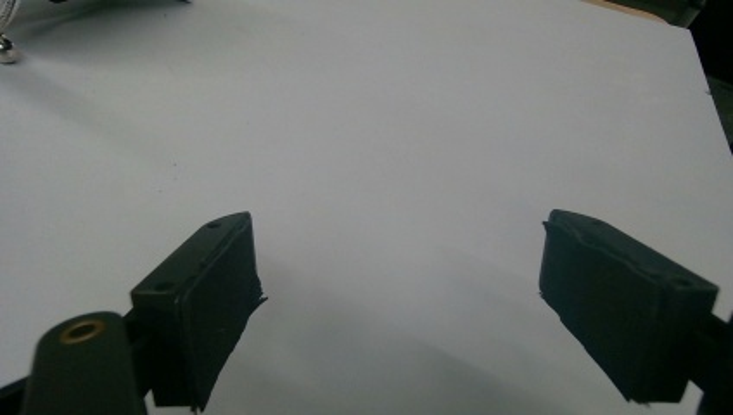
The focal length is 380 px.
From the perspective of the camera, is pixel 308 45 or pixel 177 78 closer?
pixel 177 78

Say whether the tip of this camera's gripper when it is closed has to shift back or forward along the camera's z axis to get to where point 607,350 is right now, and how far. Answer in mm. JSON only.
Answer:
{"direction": "back", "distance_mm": 38}

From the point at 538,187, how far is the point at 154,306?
17.4 centimetres

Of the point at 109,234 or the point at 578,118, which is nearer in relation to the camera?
the point at 109,234

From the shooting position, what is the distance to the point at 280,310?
0.12 m

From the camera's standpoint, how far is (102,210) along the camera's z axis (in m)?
0.14

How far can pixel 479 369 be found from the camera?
123mm

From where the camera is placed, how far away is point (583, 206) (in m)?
0.18

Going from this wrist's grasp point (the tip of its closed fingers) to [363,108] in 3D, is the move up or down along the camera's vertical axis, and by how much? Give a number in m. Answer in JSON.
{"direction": "up", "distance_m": 0.061}

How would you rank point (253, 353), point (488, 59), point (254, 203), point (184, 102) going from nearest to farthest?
point (253, 353)
point (254, 203)
point (184, 102)
point (488, 59)

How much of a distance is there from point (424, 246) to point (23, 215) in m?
0.15

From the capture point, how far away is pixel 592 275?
7.8 centimetres

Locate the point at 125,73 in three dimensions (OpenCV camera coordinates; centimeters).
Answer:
(-12.7, -7.1, 19.7)

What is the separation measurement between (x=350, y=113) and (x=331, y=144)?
0.03m

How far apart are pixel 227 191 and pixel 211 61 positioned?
4.04 inches

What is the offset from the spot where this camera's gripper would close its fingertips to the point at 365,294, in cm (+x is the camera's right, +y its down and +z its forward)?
(-0.9, 2.5, 2.1)

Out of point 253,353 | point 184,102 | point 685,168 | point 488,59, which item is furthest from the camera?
point 488,59

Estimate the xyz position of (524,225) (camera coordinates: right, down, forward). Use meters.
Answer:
(0.071, 0.008, 0.167)

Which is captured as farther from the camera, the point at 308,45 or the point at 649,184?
the point at 308,45

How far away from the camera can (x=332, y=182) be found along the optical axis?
0.545 feet

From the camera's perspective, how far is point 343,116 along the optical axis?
0.20 meters

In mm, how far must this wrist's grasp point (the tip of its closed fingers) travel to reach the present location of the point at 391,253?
36

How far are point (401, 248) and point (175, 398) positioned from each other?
0.320ft

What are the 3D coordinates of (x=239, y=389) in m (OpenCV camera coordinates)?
(-0.037, 0.053, 0.108)

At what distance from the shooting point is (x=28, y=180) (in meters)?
0.14

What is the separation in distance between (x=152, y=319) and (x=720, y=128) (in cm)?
33.5

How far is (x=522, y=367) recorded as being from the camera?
125mm
